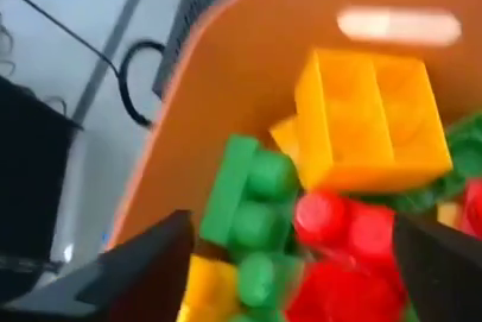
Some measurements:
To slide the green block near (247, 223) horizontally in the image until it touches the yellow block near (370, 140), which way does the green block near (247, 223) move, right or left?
Right
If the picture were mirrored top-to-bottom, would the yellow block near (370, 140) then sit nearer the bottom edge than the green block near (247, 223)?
Yes
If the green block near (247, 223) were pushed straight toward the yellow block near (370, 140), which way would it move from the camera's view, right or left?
Right
